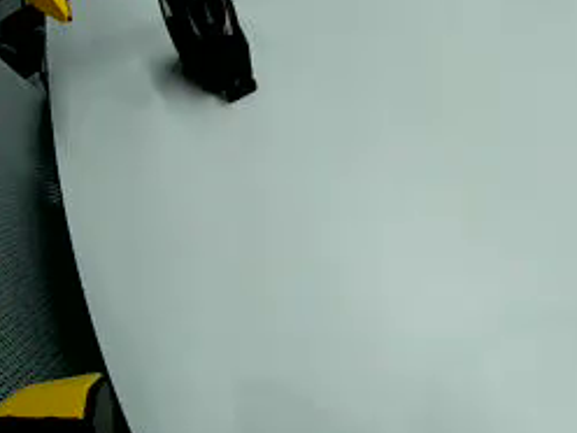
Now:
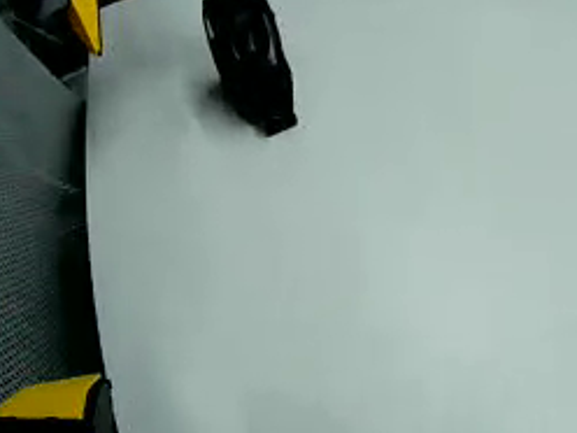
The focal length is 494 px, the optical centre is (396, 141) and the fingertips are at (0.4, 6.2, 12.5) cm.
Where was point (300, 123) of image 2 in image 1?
[260, 88]
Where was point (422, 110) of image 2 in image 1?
[376, 68]
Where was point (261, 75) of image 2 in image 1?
[219, 46]
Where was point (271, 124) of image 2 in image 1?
[232, 91]
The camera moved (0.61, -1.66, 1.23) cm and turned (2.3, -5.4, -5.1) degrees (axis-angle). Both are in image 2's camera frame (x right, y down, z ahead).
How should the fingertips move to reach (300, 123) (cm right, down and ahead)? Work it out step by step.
Same point in image 1: (260, 88)
Lens distortion: small
Without the rotation = (260, 88) rotated by (-2.3, 5.4, 5.1) degrees = (314, 99)
Disparity in y = 99 - 123 = -24 px
Pixels from centre = 99 - 141 = -42 px
Depth = (focal length * move down - pixels from centre * move ahead) / disparity = (494 * (-1.66) - (-42) * 1.23) / (-24) = (-820.04 - (-51.66)) / (-24) = -768.38 / (-24) = 32.0 cm
Right of the camera = (x - centre x) * depth / focal length = (300 - 396) * 32.0 / 494 = -6.2 cm
Down from the camera = (y - centre y) * depth / focal length = (123 - 141) * 32.0 / 494 = -1.2 cm
From the fingertips = (right, down, depth) - fingertips = (-6.2, -1.2, 32.0) - (0.4, 6.2, 12.5) = (-6.6, -7.4, 19.5) cm
Would closing now pinch that exact spot? no
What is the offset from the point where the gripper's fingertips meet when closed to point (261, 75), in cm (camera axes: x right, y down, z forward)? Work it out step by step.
Same point in image 1: (219, 46)
Lens distortion: too large to triangulate
Depth by eye: about 32.3 cm
Right of the camera: about -9.1 cm
Down from the camera: about -4.4 cm
From the fingertips = (right, down, depth) - fingertips = (-9.1, -4.4, 32.3) - (0.4, 6.2, 12.5) = (-9.5, -10.6, 19.8) cm
Would closing now pinch that exact spot? no
